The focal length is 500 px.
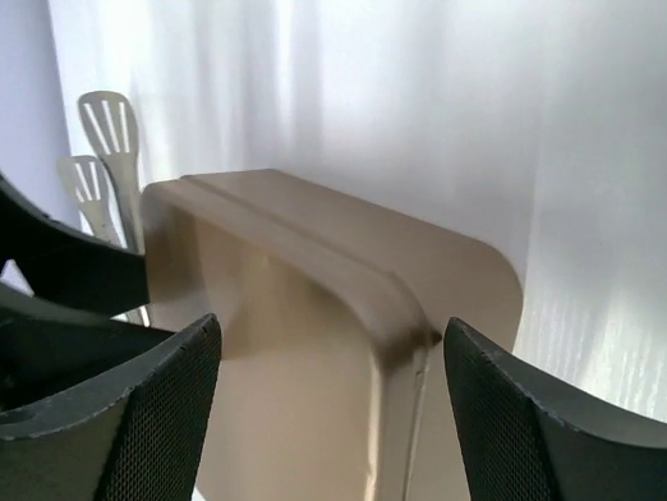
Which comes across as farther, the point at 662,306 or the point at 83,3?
the point at 83,3

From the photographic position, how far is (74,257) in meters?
0.268

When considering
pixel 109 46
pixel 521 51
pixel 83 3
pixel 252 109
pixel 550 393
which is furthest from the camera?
pixel 83 3

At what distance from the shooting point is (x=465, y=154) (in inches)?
7.37

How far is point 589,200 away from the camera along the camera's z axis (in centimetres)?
15.5

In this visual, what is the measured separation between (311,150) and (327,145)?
13 millimetres

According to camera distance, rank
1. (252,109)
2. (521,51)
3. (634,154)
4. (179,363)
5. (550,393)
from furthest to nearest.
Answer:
(252,109), (521,51), (634,154), (179,363), (550,393)

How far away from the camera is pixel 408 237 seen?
0.618ft

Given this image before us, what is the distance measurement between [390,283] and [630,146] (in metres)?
0.080

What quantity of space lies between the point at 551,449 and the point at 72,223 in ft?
2.317

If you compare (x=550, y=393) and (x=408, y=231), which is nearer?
(x=550, y=393)

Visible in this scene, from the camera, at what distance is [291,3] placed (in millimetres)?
250

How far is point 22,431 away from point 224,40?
0.928ft

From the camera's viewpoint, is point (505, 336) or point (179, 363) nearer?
point (179, 363)

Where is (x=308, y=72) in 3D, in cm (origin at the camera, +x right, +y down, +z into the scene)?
(-1.2, -8.7, 24.8)

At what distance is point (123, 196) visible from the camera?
1.429 ft

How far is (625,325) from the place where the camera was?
0.500 ft

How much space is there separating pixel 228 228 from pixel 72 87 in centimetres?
48.0

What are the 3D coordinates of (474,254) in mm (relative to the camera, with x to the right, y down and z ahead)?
(50, 2, 177)

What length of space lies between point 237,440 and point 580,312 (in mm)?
157

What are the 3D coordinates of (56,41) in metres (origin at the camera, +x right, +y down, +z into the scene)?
(-0.316, -0.239, 0.579)

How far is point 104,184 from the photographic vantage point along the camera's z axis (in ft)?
1.660

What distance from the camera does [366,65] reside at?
8.59 inches
